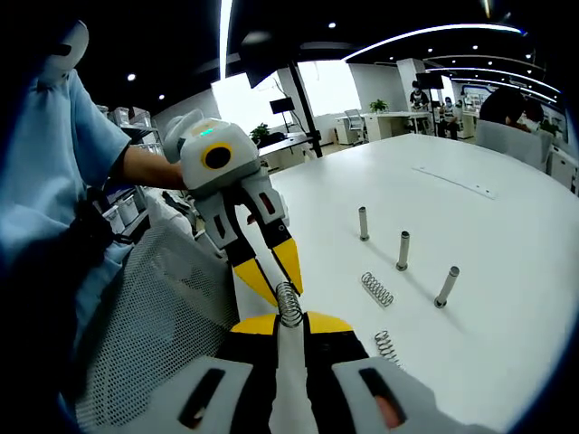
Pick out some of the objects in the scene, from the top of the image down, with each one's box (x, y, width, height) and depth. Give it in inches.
black monitor: [270, 98, 25, 16], 145.6 in
green potted plant: [369, 99, 19, 14], 130.3 in
gray mesh chair: [345, 109, 22, 37], 147.4 in
green potted plant: [250, 123, 20, 21], 111.7 in
metal pin: [358, 206, 11, 35], 10.8 in
metal pin: [395, 231, 15, 40], 8.8 in
metal pin: [434, 266, 26, 42], 6.2 in

